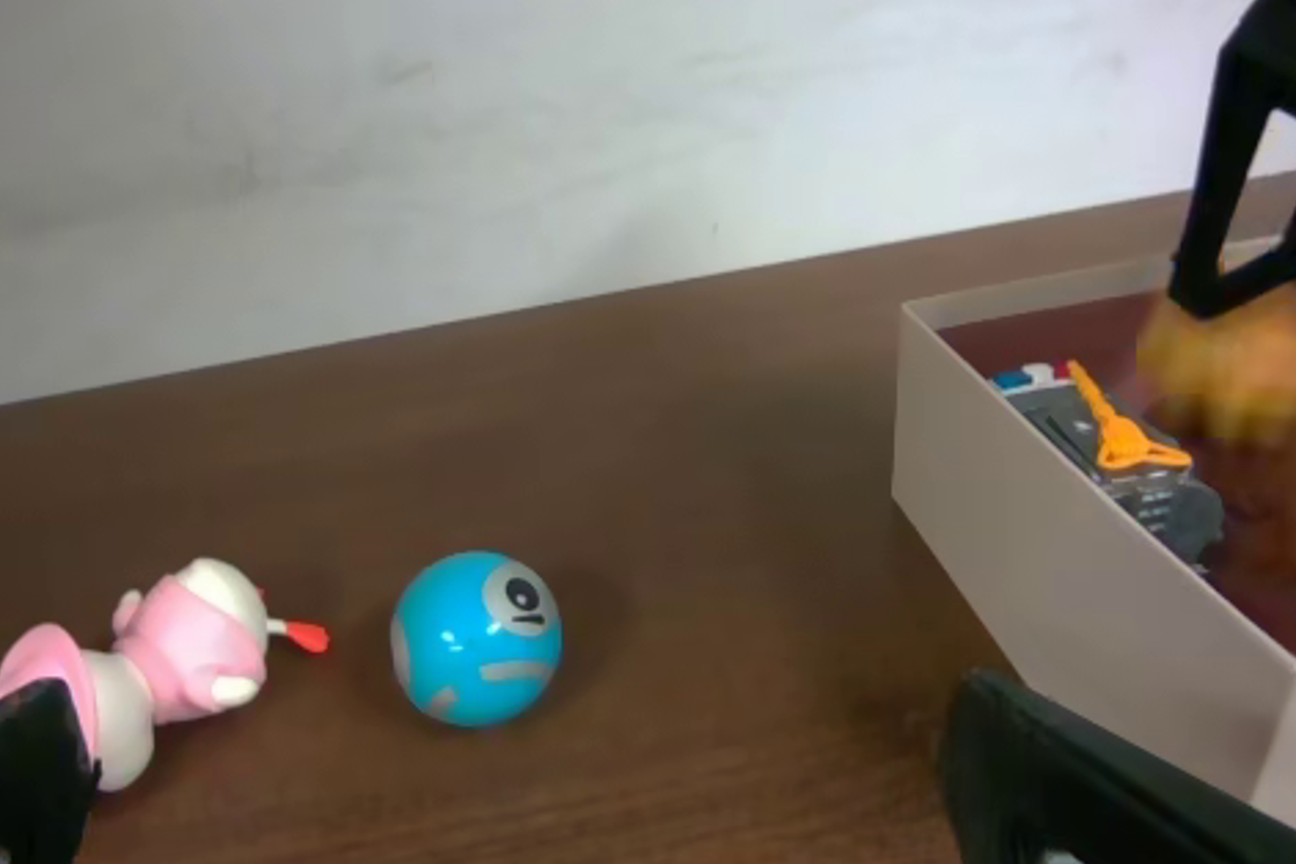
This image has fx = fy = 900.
Prompt: If something struck the yellow toy at x=1234, y=361 on its left as seen in the photo, would the yellow toy at x=1234, y=361 move toward the middle or the edge of the frame?
Response: The edge.

Prompt: Suppose the image is cut in two down the middle and only the right piece is saved. Is the yellow toy at x=1234, y=361 in the saved piece?
Response: Yes.

Prompt: If this photo were cropped to just its right half, would most of the pink toy at x=149, y=681 survive the crop?
Response: No.

Prompt: Suppose the ball gets towed away from the pink toy at x=149, y=681. Which side of the ball is at the back, left or right?
Response: Left.

Prompt: If you rotated this photo by 180 degrees, would the yellow toy at x=1234, y=361 be the lower of the two, compared with the pink toy at x=149, y=681?
Response: Yes.

